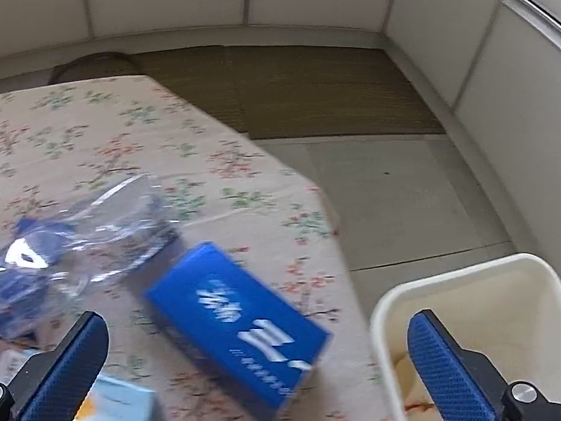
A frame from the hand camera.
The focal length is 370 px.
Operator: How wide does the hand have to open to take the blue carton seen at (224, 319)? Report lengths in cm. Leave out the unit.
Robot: 6.3
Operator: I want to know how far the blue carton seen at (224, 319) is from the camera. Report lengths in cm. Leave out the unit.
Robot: 20.8
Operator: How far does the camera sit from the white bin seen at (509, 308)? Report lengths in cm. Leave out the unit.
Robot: 32.6
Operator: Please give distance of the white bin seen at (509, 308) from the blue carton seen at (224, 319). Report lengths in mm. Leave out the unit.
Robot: 314
